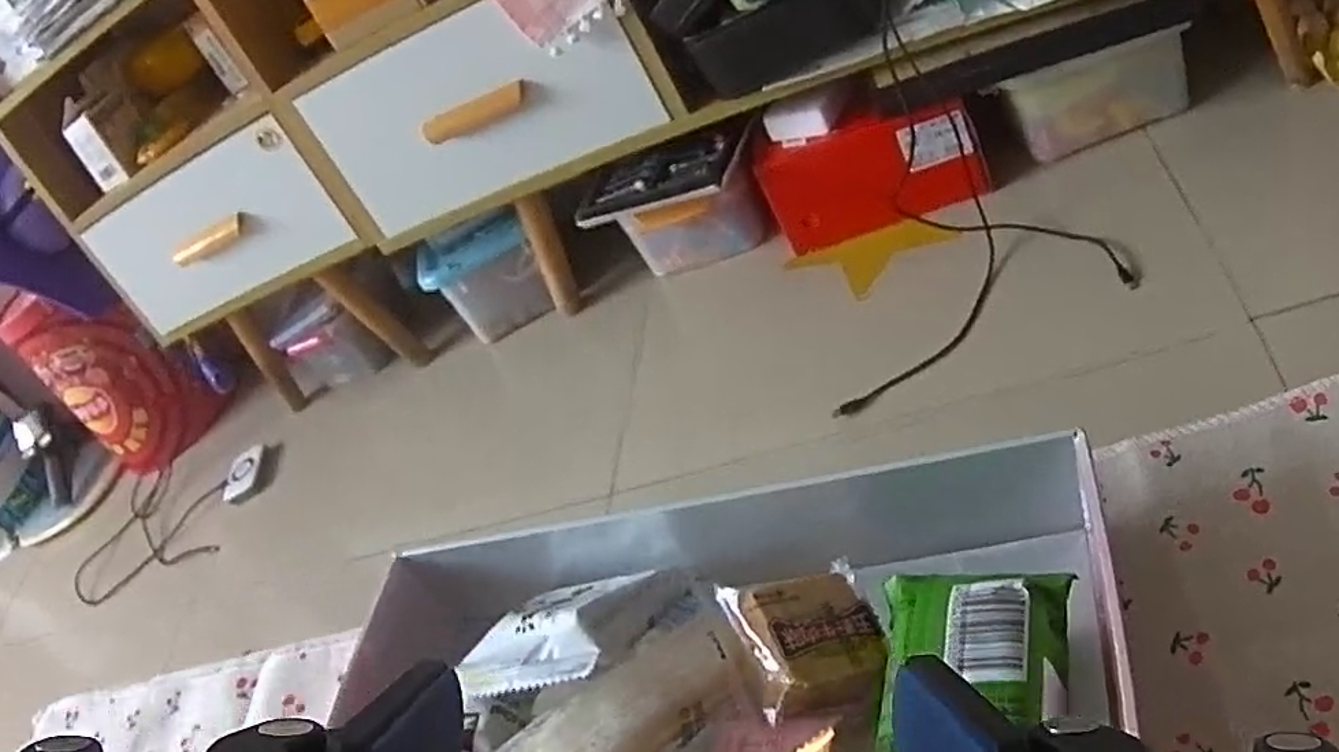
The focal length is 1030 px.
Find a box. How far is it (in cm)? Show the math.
Location: (877, 171)
Edges: (768, 204), (973, 135)
Apparent size = √((973 - 768)² + (204 - 135)²) = 216 px
Physical size ≈ 21.9 cm
Distance = focal length · physical size / apparent size = 1030 · 21.9 / 216 = 104.4 cm
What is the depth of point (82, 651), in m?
1.195
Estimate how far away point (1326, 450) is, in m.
0.280
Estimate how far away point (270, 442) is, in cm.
130.2
